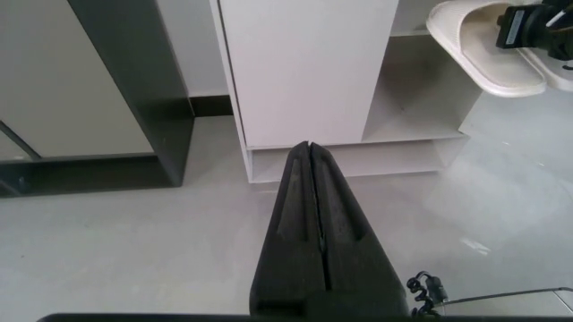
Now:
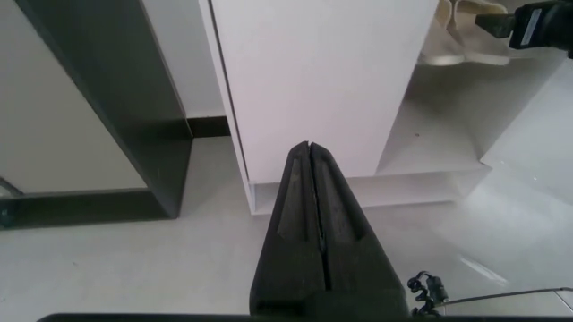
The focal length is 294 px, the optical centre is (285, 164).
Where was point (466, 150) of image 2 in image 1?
[446, 121]
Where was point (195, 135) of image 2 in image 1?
[197, 114]
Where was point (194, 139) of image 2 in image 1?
[196, 118]
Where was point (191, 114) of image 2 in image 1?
[193, 93]
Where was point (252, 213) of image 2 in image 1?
[250, 181]
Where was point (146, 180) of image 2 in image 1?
[154, 148]
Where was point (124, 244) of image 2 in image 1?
[132, 209]
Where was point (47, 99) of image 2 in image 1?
[70, 62]
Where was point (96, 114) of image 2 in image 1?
[111, 78]
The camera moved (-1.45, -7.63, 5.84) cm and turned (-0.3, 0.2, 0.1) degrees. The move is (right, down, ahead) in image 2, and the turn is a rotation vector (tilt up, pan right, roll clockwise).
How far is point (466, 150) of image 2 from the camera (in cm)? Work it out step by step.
Same point in image 1: (446, 121)
Lens distortion: small
Corrected for the turn = (446, 121) rotated by (0.3, -0.2, -0.1) degrees = (445, 119)
Parallax in y = 119 - 150 = -31 px
Pixels from centre = 119 - 164 = -45 px
Depth = (focal length * move down - pixels from centre * move ahead) / parallax = (294 * (-7.63) - (-45) * 5.84) / (-31) = (-2243.22 - (-262.8)) / (-31) = -1980.42 / (-31) = 63.9 cm
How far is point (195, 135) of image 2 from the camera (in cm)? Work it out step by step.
Same point in image 1: (197, 114)
Lens distortion: small
Corrected for the turn = (197, 114) rotated by (0.3, -0.2, -0.1) degrees = (196, 113)
Parallax in y = 113 - 135 = -22 px
Pixels from centre = 113 - 164 = -51 px
Depth = (focal length * move down - pixels from centre * move ahead) / parallax = (294 * (-7.63) - (-51) * 5.84) / (-22) = (-2243.22 - (-297.84)) / (-22) = -1945.38 / (-22) = 88.4 cm
